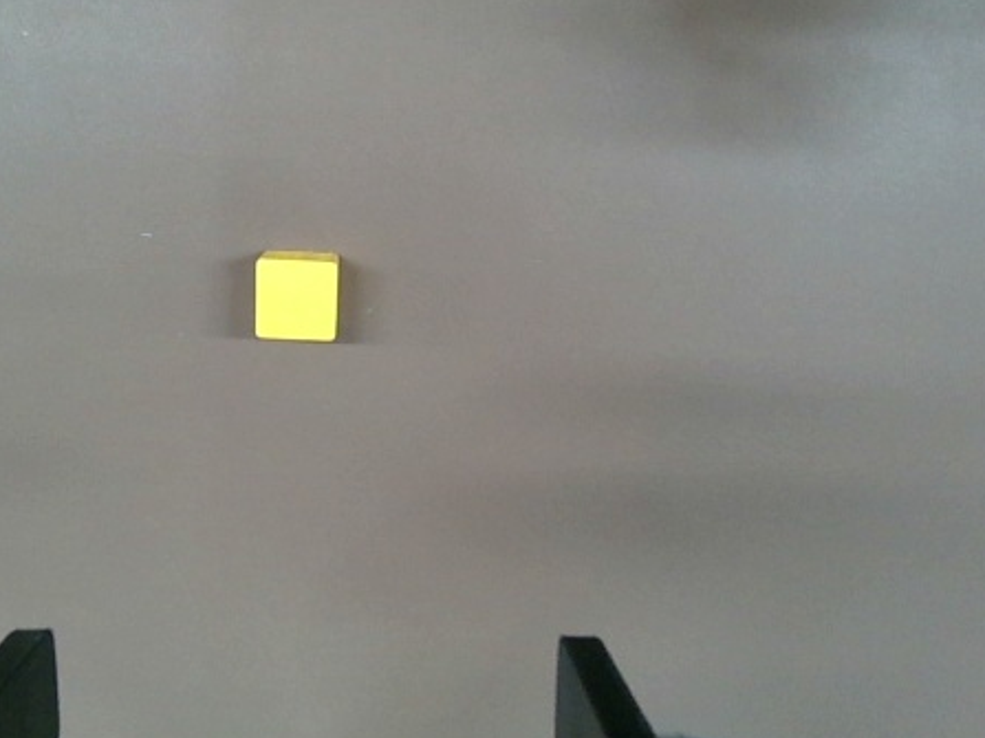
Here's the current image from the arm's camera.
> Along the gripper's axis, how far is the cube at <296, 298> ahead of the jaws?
Along the tool axis, the cube at <296, 298> sits beyond the tool tip by 36.6 cm.
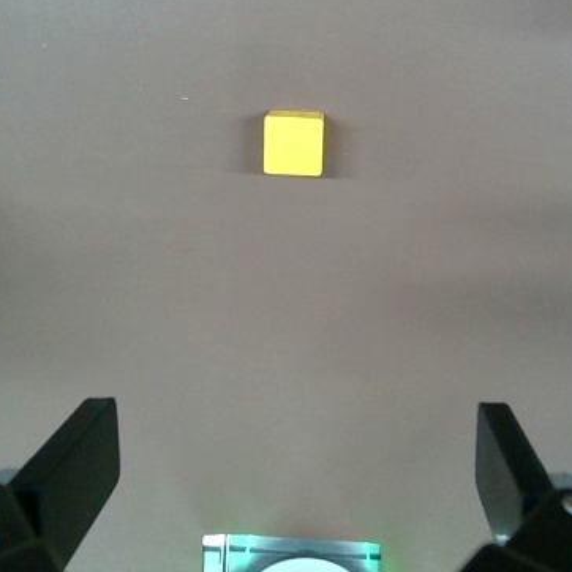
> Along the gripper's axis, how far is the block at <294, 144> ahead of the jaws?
Along the tool axis, the block at <294, 144> sits beyond the tool tip by 36.1 cm.
